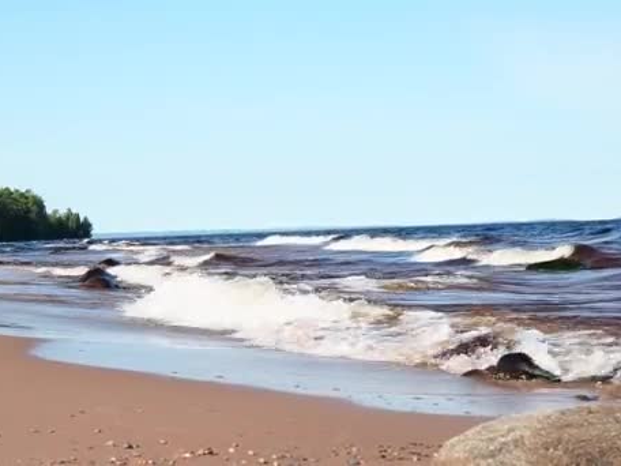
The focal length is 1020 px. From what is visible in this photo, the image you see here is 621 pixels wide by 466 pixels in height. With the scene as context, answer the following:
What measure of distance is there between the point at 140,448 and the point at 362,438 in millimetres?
1381

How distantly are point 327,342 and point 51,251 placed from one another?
52294 millimetres

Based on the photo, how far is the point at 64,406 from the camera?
6818 millimetres

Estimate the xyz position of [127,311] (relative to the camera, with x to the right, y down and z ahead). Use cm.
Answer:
(-306, 131, 1698)

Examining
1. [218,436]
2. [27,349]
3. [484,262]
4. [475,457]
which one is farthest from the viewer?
[484,262]

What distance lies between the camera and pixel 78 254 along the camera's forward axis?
55.7 meters

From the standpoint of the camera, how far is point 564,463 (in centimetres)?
496

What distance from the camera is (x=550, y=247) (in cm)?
3956

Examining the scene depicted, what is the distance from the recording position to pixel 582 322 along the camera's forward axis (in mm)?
13262

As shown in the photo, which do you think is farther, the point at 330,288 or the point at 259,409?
the point at 330,288

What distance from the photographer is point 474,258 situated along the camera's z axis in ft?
123

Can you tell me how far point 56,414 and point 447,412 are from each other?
276cm

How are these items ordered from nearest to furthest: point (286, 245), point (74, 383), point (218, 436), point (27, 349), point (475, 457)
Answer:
point (475, 457), point (218, 436), point (74, 383), point (27, 349), point (286, 245)

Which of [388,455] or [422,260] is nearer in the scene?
[388,455]

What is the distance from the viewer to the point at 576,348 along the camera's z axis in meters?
10.8

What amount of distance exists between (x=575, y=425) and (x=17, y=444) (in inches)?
119

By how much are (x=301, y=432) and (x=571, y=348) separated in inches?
206

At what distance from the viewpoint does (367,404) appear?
7.57 m

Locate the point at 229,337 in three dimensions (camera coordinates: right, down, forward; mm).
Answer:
(-1040, 1337, 13097)

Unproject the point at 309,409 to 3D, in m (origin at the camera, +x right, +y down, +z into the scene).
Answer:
(-0.01, 1.24, 7.18)

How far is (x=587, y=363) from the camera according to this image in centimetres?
978

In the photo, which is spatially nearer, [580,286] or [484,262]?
[580,286]

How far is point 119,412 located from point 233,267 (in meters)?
28.8
